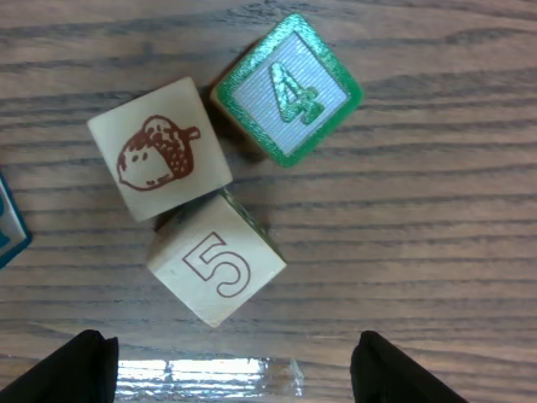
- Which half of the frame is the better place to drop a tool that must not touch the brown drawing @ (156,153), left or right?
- Right.
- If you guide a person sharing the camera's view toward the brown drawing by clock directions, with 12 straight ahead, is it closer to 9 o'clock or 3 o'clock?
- 9 o'clock.
